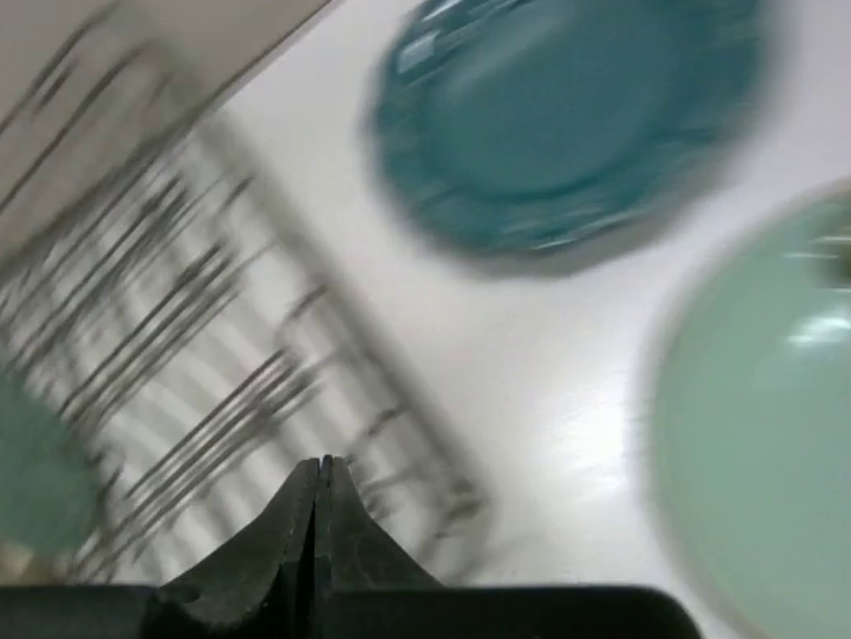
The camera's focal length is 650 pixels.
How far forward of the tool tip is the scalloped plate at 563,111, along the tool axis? about 0.241m
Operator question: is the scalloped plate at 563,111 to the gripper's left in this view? nope
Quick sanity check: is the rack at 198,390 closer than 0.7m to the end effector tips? yep
